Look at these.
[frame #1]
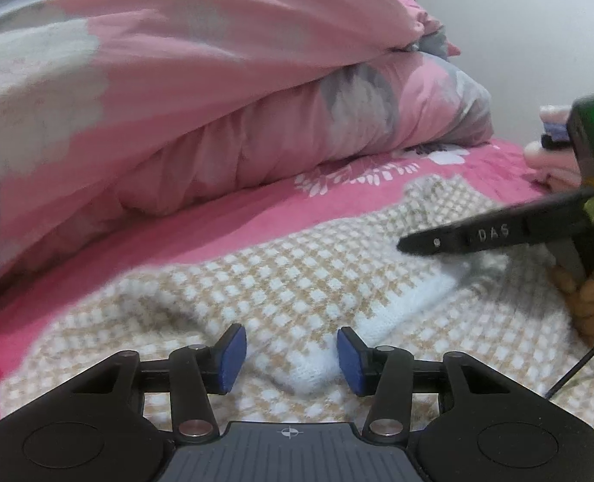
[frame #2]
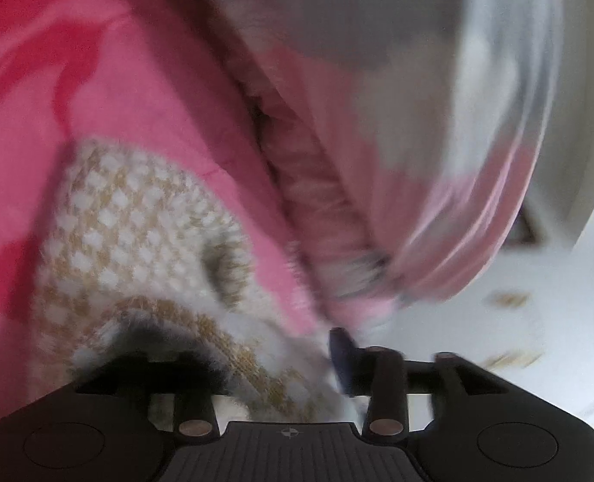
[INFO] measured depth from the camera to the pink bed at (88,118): 12 centimetres
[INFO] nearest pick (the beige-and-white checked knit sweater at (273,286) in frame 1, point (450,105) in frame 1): The beige-and-white checked knit sweater at (273,286) in frame 1
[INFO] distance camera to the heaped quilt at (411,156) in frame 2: 24 centimetres
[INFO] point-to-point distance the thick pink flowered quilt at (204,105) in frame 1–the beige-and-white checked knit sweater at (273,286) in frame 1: 19 centimetres
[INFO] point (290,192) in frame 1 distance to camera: 38 centimetres
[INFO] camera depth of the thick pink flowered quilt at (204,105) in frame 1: 27 centimetres
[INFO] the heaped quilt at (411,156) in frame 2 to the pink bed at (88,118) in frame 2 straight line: 22 centimetres
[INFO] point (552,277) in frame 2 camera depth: 171 centimetres
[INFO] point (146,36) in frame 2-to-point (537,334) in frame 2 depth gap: 134 centimetres
